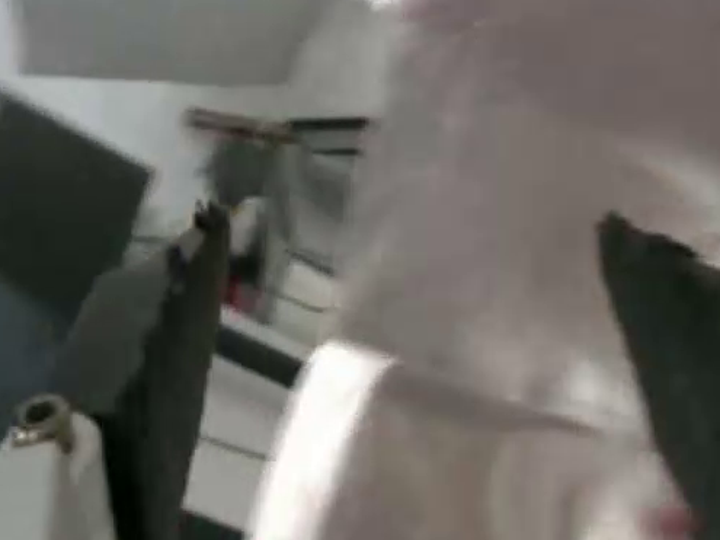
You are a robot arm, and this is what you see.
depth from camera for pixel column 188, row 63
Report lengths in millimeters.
It's about 1742 mm away.
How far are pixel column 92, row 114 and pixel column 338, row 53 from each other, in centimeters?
It comes to 96.0 cm.
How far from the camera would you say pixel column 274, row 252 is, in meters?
Pixel column 274, row 252 sits about 2.091 m away.
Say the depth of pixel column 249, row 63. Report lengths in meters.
The camera is 1.791 m from pixel column 249, row 63.
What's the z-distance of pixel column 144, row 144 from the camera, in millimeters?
About 2749 mm from the camera.
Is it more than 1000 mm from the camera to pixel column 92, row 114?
yes
